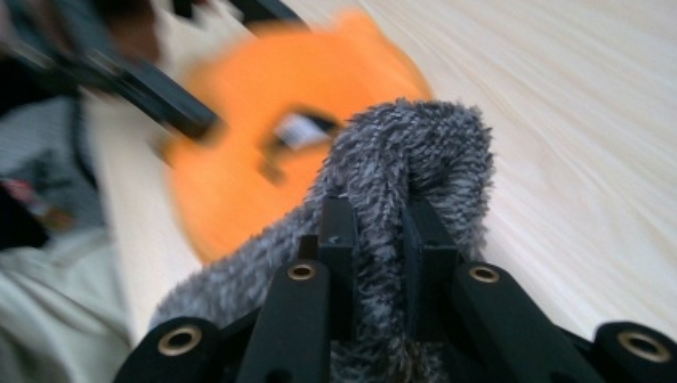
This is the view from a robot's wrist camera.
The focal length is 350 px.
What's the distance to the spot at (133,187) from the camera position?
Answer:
Approximately 9.2 inches
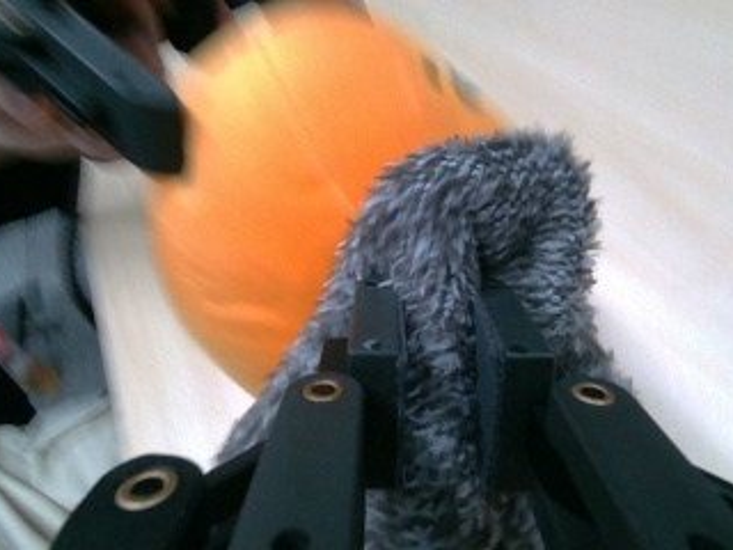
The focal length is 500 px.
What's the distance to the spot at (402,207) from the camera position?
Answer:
Approximately 3.5 inches
